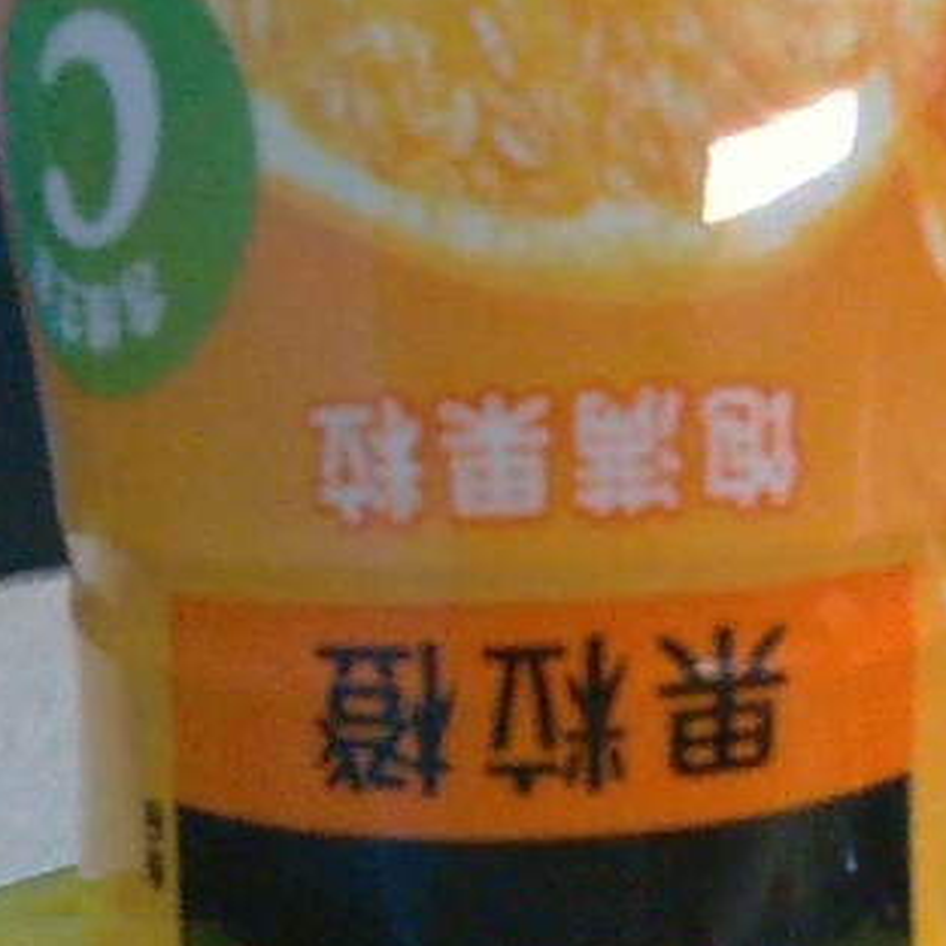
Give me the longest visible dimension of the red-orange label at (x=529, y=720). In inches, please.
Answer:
1.4 in.
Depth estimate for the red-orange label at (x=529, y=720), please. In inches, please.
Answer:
2.2 in.
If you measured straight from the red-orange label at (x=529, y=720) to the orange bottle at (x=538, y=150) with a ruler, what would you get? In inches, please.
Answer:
1.0 in.
